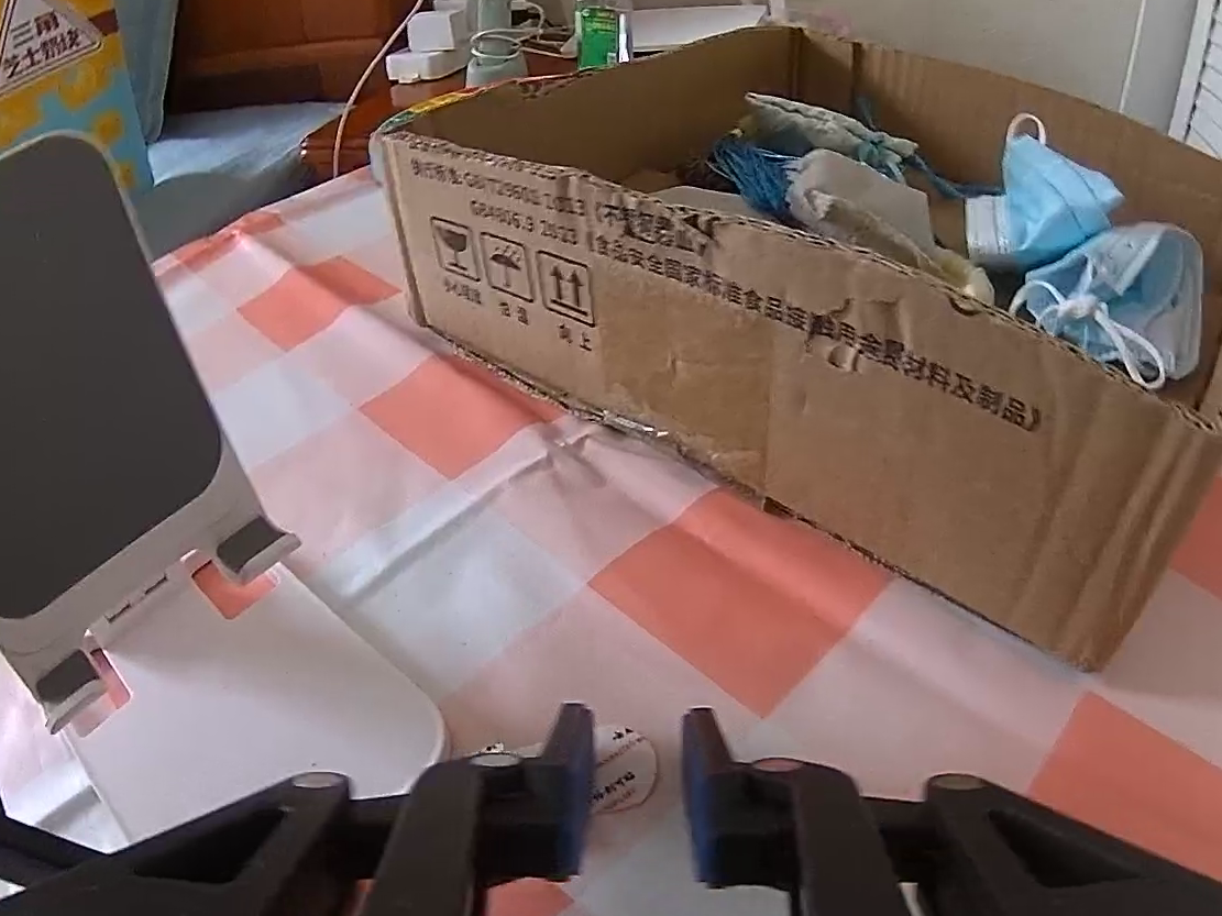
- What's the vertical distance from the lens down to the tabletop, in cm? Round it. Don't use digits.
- fifteen centimetres
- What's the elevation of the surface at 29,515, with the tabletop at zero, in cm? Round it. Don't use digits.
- seven centimetres
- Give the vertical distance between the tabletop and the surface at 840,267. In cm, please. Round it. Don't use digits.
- eight centimetres
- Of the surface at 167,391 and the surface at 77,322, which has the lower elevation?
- the surface at 167,391
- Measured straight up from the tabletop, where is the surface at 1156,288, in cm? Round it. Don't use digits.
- four centimetres
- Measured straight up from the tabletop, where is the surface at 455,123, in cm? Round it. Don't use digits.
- seven centimetres
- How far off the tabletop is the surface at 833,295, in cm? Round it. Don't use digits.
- seven centimetres
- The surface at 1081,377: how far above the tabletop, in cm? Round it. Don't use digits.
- seven centimetres
